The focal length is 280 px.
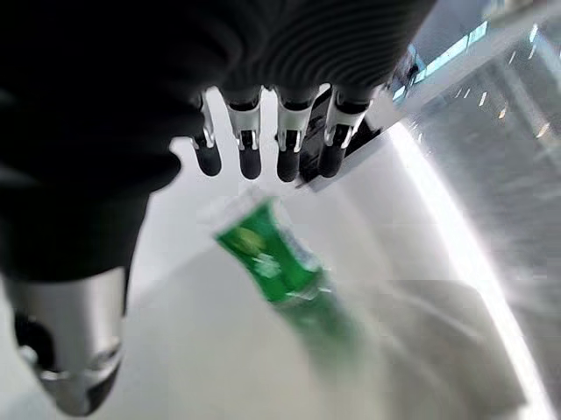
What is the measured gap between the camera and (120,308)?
6.8cm

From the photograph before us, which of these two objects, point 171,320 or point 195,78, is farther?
point 171,320

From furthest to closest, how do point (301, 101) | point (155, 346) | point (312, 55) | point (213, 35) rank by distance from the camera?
point (155, 346), point (301, 101), point (312, 55), point (213, 35)

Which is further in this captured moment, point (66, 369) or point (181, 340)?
point (181, 340)

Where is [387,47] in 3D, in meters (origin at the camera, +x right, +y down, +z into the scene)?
(0.031, -0.045, 0.071)

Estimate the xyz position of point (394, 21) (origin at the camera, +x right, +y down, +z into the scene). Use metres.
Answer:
(0.029, -0.046, 0.064)

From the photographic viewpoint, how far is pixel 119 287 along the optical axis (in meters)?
0.065

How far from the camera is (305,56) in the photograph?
71 millimetres

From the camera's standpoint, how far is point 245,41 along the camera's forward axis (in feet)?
0.185

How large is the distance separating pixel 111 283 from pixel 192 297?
52.5cm

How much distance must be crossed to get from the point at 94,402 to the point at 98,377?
0.012m

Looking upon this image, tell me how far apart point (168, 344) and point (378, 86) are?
0.547m

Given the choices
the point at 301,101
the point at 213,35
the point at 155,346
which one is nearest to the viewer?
the point at 213,35

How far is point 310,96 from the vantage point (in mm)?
127

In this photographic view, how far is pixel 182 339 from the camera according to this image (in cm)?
51.8

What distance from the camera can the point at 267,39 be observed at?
0.205ft

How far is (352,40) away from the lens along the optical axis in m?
0.068

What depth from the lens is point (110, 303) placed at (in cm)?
6.3

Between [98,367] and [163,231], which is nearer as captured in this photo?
[98,367]

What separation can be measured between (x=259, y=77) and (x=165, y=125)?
1.41 inches

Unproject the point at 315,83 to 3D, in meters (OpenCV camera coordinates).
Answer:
(0.014, -0.042, 0.083)

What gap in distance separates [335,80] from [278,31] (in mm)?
25
